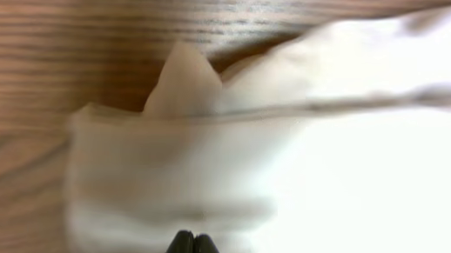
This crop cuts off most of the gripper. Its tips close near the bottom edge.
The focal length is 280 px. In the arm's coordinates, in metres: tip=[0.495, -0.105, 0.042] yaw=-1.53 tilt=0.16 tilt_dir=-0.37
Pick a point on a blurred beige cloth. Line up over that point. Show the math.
Blurred beige cloth: pixel (176, 162)
Going straight down, the gripper lands at: (188, 190)
Offset right in the image ≈ -0.005 m
Offset up in the image ≈ 0.014 m
Image right, in the arm's axes = (cos(yaw), sin(yaw)) = (cos(-1.53), sin(-1.53)) = (0.041, -0.999)
Image up, in the arm's axes = (-sin(yaw), cos(yaw)) = (0.999, 0.041)
Move = offset right * image right + offset up * image up = -0.005 * (0.041, -0.999) + 0.014 * (0.999, 0.041) = (0.014, 0.006) m
New position = tip + move = (0.495, -0.105) + (0.014, 0.006) = (0.509, -0.099) m
Length of the move = sqrt(0.014^2 + 0.006^2) = 0.015 m
Lined up already (within 0.02 m)? 0.015 < 0.02, so yes
